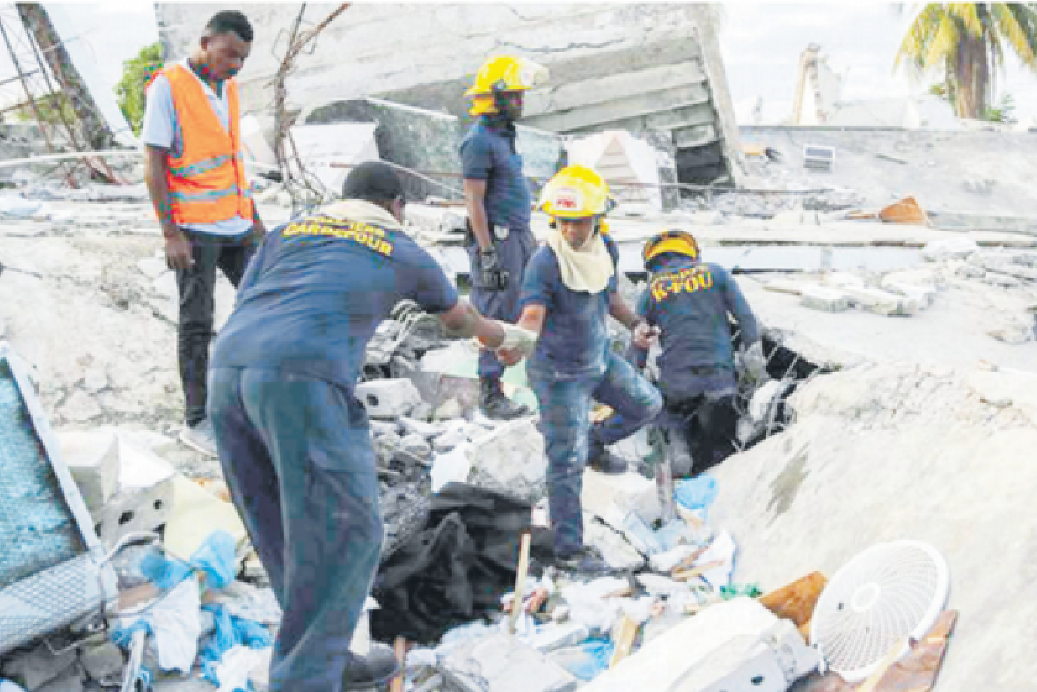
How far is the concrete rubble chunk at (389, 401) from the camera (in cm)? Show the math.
Opposite edges: (360, 400), (418, 390)
Real size ≈ 27.8 cm
Apparent size = √((418 − 360)² + (400 − 390)²) = 59 px
Focal length ≈ 970 px
Distance from the camera = focal length × real size / apparent size = 970 × 27.8 / 59 = 457.1 cm
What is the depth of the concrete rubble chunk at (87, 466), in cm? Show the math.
Opposite edges: (58, 431), (98, 512)
Real size ≈ 28.2 cm
Apparent size = √((98 − 58)² + (512 − 431)²) = 90 px
Distance from the camera = focal length × real size / apparent size = 970 × 28.2 / 90 = 303.9 cm
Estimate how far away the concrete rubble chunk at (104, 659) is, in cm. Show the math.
Opposite edges: (78, 661), (126, 661)
Real size ≈ 14.1 cm
Apparent size = 126 − 78 = 48 px
Distance from the camera = focal length × real size / apparent size = 970 × 14.1 / 48 = 284.9 cm
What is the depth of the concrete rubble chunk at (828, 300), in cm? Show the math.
Opposite edges: (800, 294), (849, 303)
Real size ≈ 30.0 cm
Apparent size = √((849 − 800)² + (303 − 294)²) = 50 px
Distance from the camera = focal length × real size / apparent size = 970 × 30.0 / 50 = 582.0 cm
